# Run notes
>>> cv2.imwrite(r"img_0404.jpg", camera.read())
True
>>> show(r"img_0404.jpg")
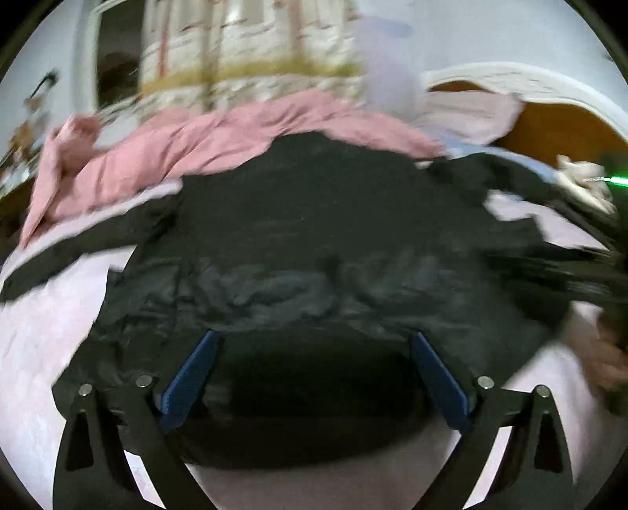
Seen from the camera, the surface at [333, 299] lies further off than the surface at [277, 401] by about 7 cm.
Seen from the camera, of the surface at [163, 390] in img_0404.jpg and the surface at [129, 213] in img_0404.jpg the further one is the surface at [129, 213] in img_0404.jpg.
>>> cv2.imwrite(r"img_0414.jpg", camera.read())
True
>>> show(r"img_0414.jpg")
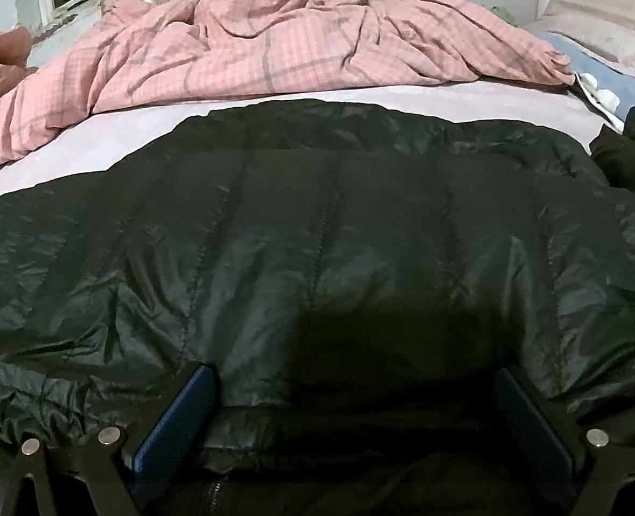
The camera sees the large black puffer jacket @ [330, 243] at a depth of 14 cm.
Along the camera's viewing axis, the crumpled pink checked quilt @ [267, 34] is 40 cm out.
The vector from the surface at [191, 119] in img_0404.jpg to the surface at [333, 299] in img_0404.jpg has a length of 70 cm.
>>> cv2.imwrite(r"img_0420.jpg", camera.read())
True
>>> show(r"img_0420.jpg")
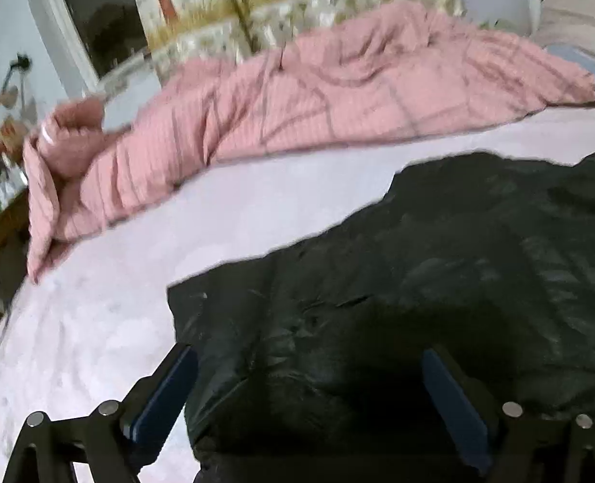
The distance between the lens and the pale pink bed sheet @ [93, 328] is 31 cm.
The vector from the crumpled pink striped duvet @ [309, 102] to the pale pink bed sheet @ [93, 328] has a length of 48 cm.
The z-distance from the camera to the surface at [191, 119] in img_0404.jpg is 56 cm.
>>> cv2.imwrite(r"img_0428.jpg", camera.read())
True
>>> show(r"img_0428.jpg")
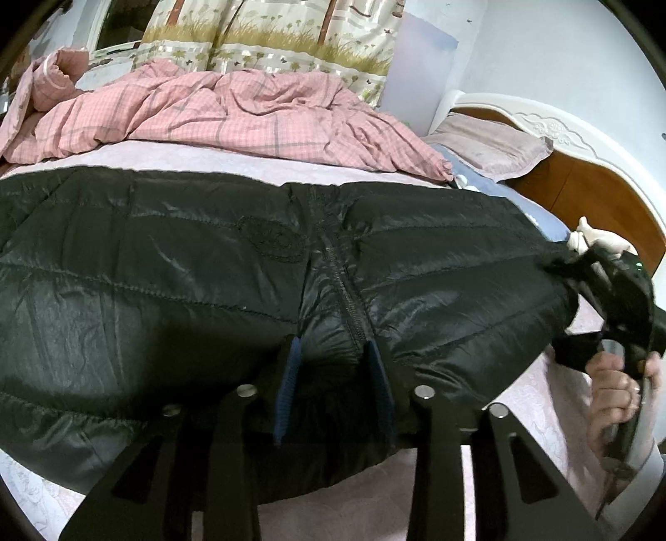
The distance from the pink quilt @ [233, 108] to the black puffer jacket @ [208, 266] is 60 cm.
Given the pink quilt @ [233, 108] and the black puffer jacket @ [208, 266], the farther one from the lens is the pink quilt.
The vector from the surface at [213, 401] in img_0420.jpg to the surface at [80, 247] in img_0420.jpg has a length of 59 cm.
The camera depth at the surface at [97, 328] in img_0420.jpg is 31 cm.
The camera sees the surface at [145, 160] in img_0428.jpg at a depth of 32 cm.
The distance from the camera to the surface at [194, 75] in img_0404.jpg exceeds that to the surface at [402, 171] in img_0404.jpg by 30 cm.
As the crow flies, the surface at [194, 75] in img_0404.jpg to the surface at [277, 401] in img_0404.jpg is 126 cm.
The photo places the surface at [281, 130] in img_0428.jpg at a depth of 43 cm.
